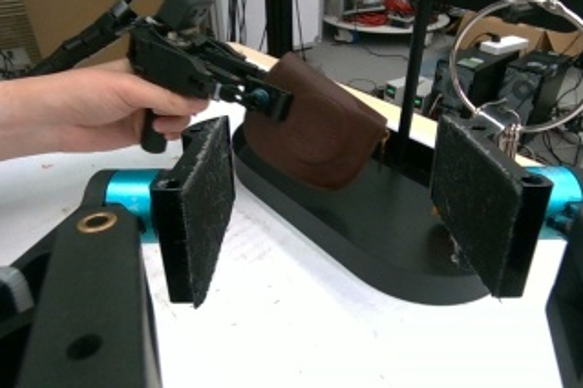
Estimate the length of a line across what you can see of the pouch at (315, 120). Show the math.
Real size ~ 8.7 cm
Endpoints: (281, 169), (339, 86)
Size in pixels = sqrt((339 - 281)**2 + (169 - 86)**2) = 101 px
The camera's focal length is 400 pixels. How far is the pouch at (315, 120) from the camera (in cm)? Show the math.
Depth = focal length * real size / size in pixels = 400 * 8.7 / 101 = 34.5 cm
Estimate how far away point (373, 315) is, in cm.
26.8
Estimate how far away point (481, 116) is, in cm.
27.7
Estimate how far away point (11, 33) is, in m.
2.045
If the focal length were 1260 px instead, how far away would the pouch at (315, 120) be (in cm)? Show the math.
Depth = focal length * real size / size in pixels = 1260 * 8.7 / 101 = 108.5 cm
